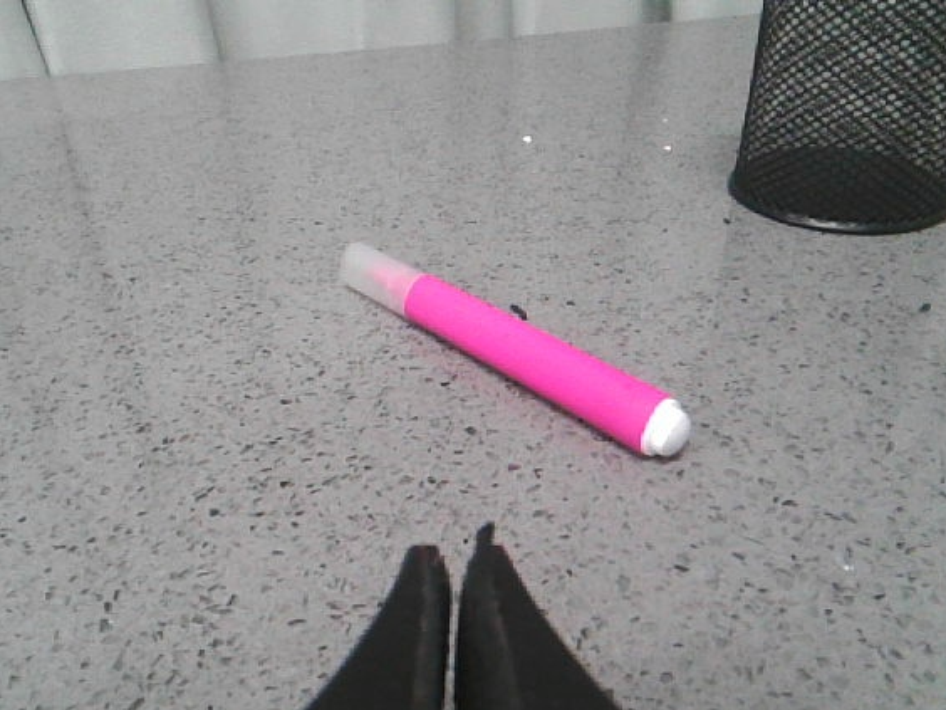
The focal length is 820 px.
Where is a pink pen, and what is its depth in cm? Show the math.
Pixel: (517, 348)
Opposite edges: (500, 373), (528, 324)
Size in pixels = √((528 − 500)² + (373 − 324)²) = 56 px
Real size ≈ 1.6 cm
Distance = focal length × real size / size in pixels = 820 × 1.6 / 56 = 23.4 cm
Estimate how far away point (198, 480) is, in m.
0.20
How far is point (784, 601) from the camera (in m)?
0.17
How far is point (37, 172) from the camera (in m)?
0.39
